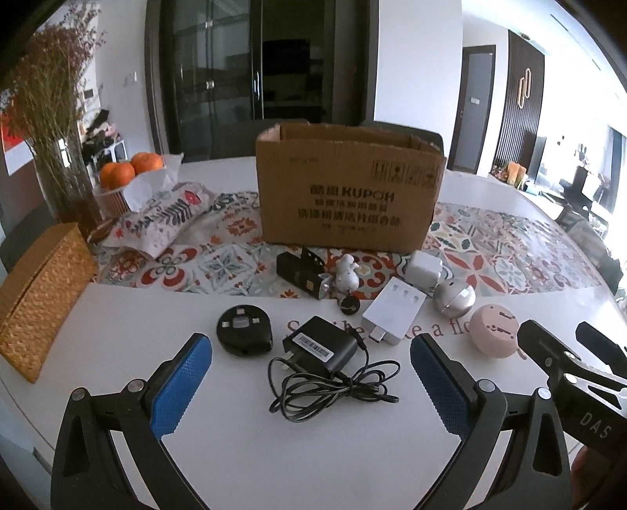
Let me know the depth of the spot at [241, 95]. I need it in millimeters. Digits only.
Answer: 1265
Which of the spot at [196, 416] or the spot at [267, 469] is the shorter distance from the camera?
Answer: spot at [267, 469]
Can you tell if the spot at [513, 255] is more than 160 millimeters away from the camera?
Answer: yes
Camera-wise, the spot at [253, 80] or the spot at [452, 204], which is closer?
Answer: spot at [452, 204]
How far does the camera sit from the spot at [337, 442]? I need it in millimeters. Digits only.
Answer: 154
